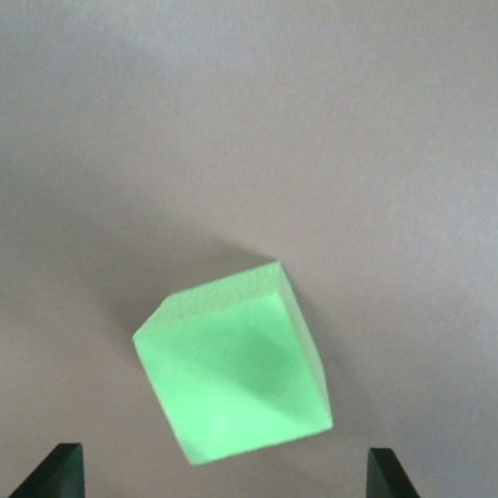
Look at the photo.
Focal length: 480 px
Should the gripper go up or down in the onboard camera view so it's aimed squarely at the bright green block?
Up.
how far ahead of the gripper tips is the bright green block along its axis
0.020 m.
